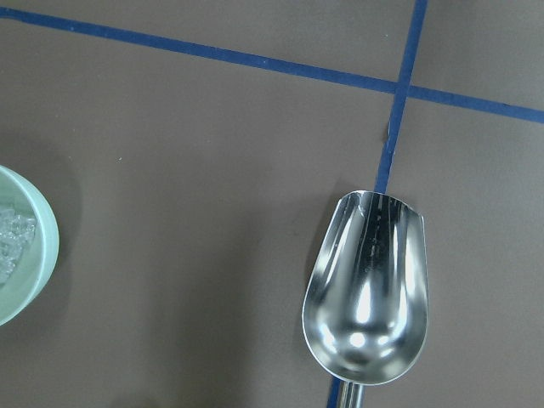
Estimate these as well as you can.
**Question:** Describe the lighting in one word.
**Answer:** Dim

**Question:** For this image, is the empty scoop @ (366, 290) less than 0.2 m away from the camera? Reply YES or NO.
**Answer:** NO

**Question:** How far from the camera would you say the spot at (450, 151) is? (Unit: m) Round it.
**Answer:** 0.33 m

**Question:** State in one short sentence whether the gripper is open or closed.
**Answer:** It can't be determined because the gripper's fingers aren't clearly visible.

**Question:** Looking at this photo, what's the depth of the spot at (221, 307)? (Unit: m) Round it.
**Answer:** 0.34 m

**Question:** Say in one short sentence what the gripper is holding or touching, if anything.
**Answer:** Nothing can be seen being held or touched by a gripper.

